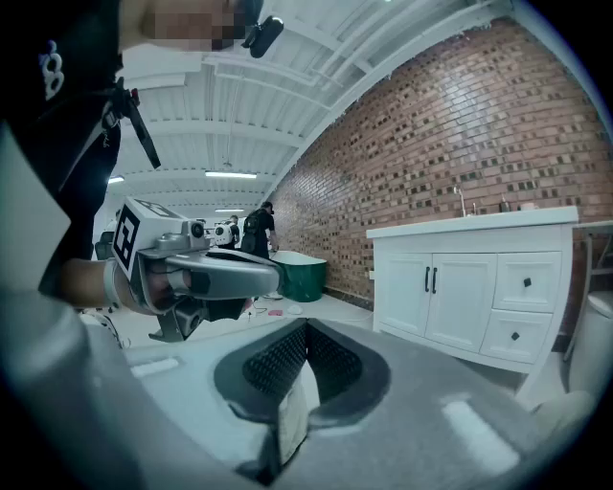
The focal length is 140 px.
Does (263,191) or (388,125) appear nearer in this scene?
(388,125)

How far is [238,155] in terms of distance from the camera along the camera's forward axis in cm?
292.6

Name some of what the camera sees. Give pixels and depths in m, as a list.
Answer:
- doors (431,288): 0.554 m

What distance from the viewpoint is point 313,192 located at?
229.0cm

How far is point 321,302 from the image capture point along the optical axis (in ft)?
5.959

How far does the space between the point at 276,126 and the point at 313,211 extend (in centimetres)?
183.1

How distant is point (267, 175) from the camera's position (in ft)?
13.305

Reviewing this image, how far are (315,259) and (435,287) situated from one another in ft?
5.479

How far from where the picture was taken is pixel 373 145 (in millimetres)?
1254

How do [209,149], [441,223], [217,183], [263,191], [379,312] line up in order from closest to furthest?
[441,223] → [379,312] → [209,149] → [217,183] → [263,191]

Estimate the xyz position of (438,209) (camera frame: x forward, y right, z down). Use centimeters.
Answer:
(83.2, 96.3, -26.2)

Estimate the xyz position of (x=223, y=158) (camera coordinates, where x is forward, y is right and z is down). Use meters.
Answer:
(2.945, -2.047, -2.117)

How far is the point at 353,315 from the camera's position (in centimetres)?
137.5

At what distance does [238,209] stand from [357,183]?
568.7 cm

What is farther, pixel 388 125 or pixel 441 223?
pixel 388 125

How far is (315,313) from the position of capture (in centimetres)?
152.4

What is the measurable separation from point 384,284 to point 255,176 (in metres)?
3.650

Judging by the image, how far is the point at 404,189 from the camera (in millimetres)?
1049
